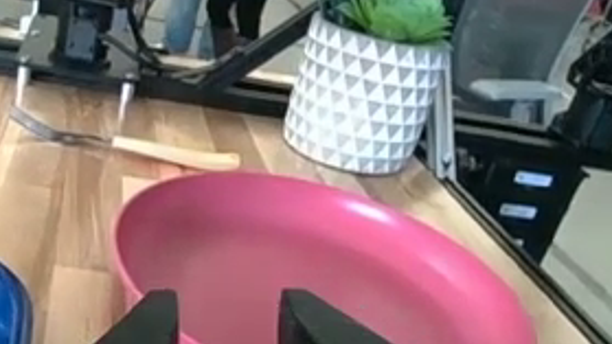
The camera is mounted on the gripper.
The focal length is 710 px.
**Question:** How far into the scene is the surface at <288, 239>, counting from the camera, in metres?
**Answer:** 0.520 metres

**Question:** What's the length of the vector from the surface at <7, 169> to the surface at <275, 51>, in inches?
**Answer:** 13.4 inches

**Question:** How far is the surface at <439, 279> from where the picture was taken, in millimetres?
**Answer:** 502 millimetres

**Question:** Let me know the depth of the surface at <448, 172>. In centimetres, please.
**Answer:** 74.2 centimetres

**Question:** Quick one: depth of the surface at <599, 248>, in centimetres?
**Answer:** 332.3 centimetres

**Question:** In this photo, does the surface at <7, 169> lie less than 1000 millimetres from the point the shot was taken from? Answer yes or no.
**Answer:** Yes

